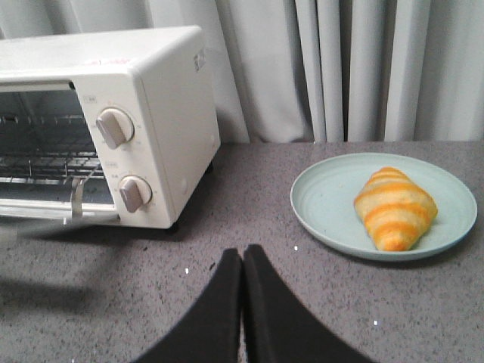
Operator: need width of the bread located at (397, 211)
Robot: I'd put it at 7.6cm.
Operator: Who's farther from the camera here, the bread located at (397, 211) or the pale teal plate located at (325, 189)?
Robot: I think the pale teal plate.
